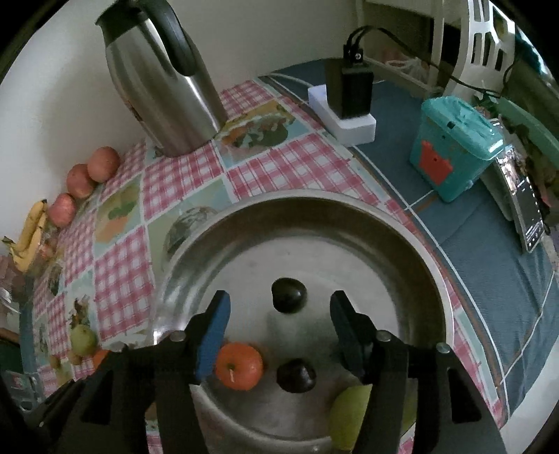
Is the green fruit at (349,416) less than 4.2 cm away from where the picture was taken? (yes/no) no
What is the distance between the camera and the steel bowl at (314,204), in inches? roughly 6.4 in
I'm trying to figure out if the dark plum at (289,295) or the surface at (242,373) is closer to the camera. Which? the surface at (242,373)
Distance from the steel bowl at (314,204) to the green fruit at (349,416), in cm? roughly 15.4 cm
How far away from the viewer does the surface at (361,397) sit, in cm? roughly 10.0 cm
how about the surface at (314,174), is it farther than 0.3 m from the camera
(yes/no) no
